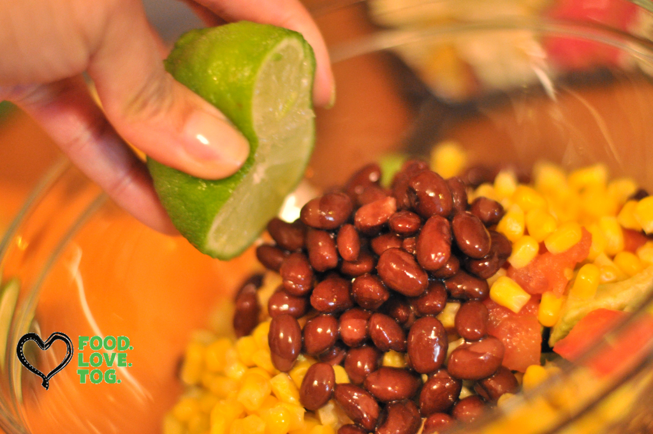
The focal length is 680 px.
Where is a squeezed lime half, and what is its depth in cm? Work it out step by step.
Position in the image: (259, 113)
Edges: (218, 256), (263, 25)
Span in the image = √((263 - 218)² + (256 - 25)²) = 235 px
Physical span ≈ 5.1 cm
Distance from the camera = focal length · physical span / span in the image = 680 · 5.1 / 235 = 14.8 cm
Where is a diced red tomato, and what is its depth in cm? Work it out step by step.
Position in the image: (551, 269)
Edges: (520, 286), (591, 244)
Span in the image = √((591 - 520)² + (286 - 244)²) = 82 px
Physical span ≈ 1.9 cm
Distance from the camera = focal length · physical span / span in the image = 680 · 1.9 / 82 = 15.8 cm
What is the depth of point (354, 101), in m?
0.204
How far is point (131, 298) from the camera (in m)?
0.175
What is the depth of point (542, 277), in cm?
16.1
